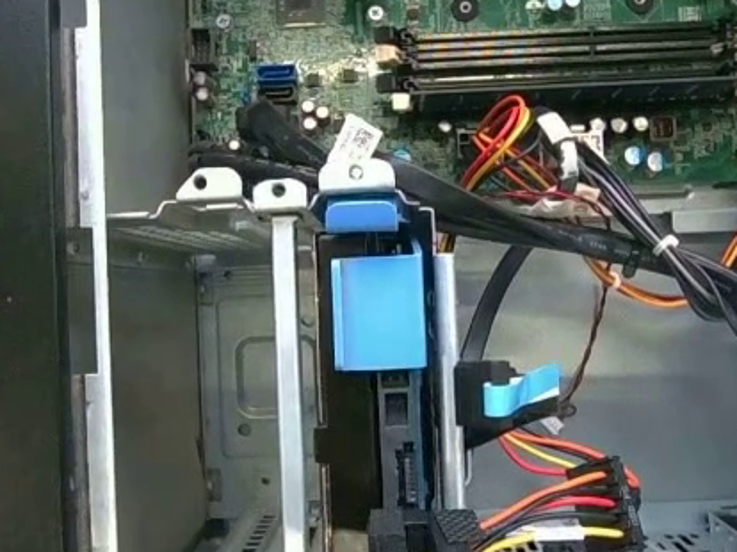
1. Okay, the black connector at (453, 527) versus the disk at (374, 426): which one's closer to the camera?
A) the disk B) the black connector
B
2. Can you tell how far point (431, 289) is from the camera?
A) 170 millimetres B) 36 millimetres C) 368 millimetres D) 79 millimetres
A
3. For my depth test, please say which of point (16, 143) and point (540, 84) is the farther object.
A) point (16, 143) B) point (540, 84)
B
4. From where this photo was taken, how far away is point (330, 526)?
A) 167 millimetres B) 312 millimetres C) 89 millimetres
A
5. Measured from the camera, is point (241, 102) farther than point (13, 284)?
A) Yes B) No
A
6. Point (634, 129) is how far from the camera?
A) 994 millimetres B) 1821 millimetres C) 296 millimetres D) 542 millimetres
C
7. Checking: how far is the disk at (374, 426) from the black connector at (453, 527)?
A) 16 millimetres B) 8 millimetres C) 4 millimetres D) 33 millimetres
D
